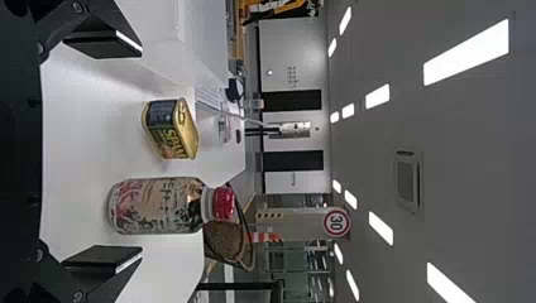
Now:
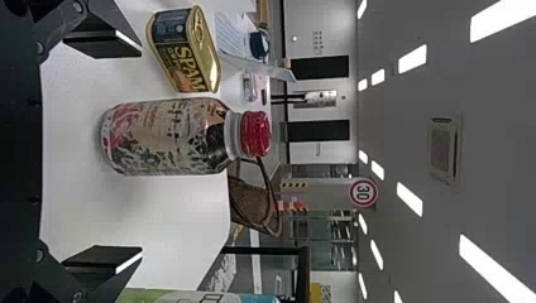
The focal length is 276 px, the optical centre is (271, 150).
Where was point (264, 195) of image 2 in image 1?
[238, 229]
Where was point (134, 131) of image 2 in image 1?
[135, 205]
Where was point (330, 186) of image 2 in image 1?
[305, 216]
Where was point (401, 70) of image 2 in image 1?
[368, 105]
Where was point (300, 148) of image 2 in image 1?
[275, 178]
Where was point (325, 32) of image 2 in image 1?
[299, 67]
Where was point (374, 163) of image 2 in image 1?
[347, 193]
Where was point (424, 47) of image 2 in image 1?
[387, 86]
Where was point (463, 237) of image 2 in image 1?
[429, 265]
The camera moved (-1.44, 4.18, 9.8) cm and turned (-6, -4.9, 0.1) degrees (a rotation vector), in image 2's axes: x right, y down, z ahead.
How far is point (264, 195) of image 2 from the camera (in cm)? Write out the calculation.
Same point in image 1: (238, 229)
Lens distortion: small
Corrected for the turn = (238, 229) rotated by (6, 4.9, -0.1) degrees = (262, 198)
Parallax in y = 198 − 195 = 3 px, too small to triangulate
Depth ≈ 152.2 cm
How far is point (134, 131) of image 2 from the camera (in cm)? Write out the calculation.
Same point in image 1: (135, 205)
Lens distortion: small
Corrected for the turn = (135, 205) rotated by (6, 4.9, -0.1) degrees = (165, 174)
Parallax in y = 174 − 131 = 43 px
Pixels from centre = 174 − 150 = 24 px
Depth = (focal length × move down − pixels from centre × move ahead) / parallax = (276 × 4.18 − 24 × 9.8) / 43 = (1153.68 − 235.2) / 43 = 918.48 / 43 = 21.4 cm
